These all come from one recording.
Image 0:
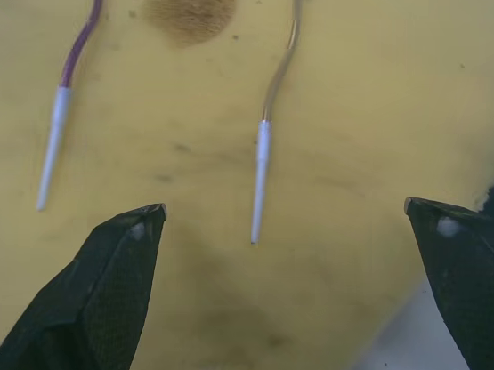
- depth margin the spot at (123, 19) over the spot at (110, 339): 0.073 m.
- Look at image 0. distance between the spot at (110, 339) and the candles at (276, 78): 0.105 m.
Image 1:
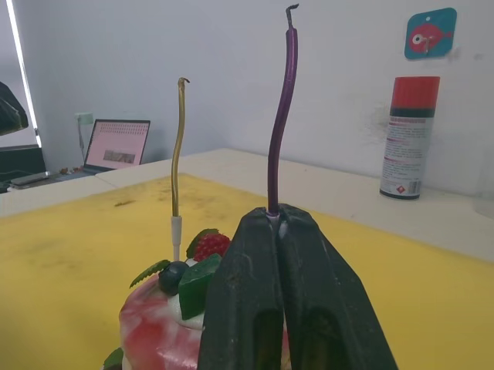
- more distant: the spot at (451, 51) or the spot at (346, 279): The spot at (451, 51).
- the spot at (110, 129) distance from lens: 1.203 m.
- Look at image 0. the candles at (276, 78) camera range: 0.135 m.
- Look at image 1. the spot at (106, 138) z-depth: 1.199 m.
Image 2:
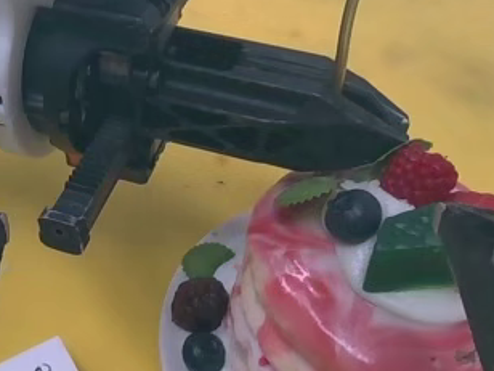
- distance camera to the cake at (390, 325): 0.156 m.
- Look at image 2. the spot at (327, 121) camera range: 0.173 m.
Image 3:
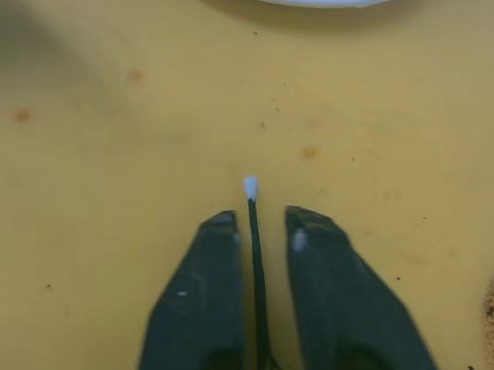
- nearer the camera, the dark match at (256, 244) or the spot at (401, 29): The dark match at (256, 244).
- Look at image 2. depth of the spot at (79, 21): 0.169 m.
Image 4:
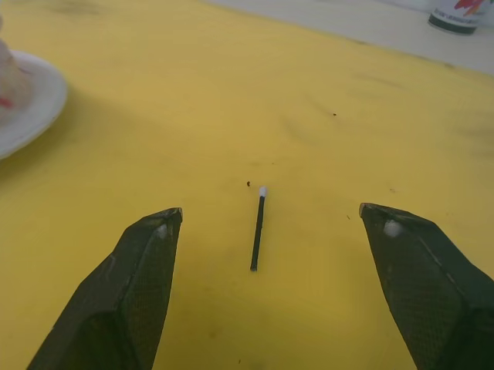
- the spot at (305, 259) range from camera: 0.119 m.
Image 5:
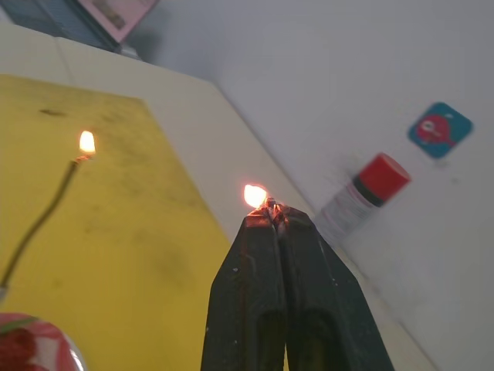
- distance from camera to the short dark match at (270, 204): 0.101 m.
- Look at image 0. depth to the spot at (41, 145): 0.123 m.
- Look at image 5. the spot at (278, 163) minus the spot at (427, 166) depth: 0.208 m.
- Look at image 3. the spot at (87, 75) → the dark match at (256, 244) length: 0.077 m.
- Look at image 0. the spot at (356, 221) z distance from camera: 0.120 m.
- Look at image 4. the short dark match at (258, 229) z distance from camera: 0.126 m.
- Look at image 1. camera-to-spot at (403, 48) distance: 0.528 m.
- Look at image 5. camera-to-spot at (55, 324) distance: 0.224 m.
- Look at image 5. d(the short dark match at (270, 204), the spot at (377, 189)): 0.383 m.
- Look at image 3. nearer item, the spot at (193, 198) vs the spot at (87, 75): The spot at (193, 198).
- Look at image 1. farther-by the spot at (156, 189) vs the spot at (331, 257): 0.433 m.
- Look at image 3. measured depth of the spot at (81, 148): 0.109 m.
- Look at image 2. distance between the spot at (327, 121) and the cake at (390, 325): 0.055 m.
